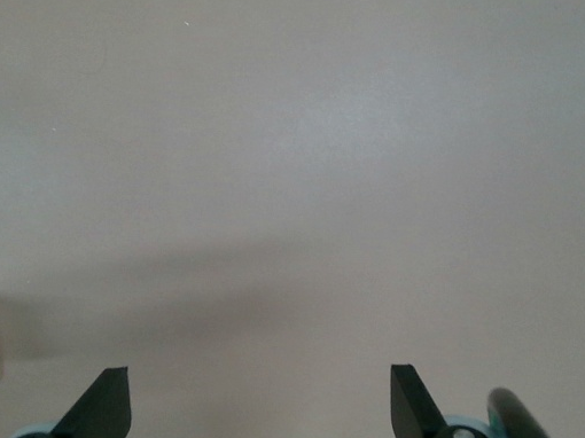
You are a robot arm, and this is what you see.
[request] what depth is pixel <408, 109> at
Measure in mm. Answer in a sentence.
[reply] It's roughly 619 millimeters from the lens.
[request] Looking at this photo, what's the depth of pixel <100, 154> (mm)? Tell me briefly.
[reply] About 625 millimeters.
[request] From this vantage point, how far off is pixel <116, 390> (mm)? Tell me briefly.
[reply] Maybe 138 millimeters.
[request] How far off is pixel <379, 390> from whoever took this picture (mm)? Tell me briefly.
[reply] Roughly 661 millimeters.
